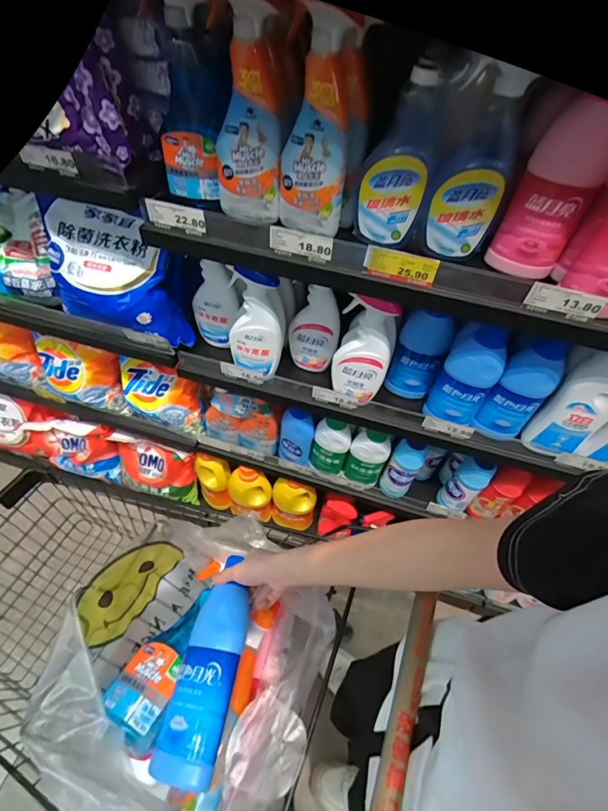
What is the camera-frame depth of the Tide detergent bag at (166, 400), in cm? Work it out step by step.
Opposite edges: (119, 358), (202, 432)
Actual span across the line of sight ≈ 28.8 cm
Span in pixels = sqrt((202 - 119)^2 + (432 - 358)^2) = 111 px
Focal length ≈ 400 px
Distance from the camera = focal length * actual span / span in pixels = 400 * 28.8 / 111 = 103.8 cm
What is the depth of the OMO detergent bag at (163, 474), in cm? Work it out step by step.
Opposite edges: (119, 434), (198, 504)
Actual span across the line of sight ≈ 32.8 cm
Span in pixels = sqrt((198 - 119)^2 + (504 - 434)^2) = 106 px
Distance from the camera = focal length * actual span / span in pixels = 400 * 32.8 / 106 = 123.8 cm
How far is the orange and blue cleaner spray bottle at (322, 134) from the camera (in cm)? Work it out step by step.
Opposite edges: (329, 8), (307, 232)
Actual span across the line of sight ≈ 30.1 cm
Span in pixels = sqrt((329 - 307)^2 + (232 - 8)^2) = 225 px
Distance from the camera = focal length * actual span / span in pixels = 400 * 30.1 / 225 = 53.5 cm
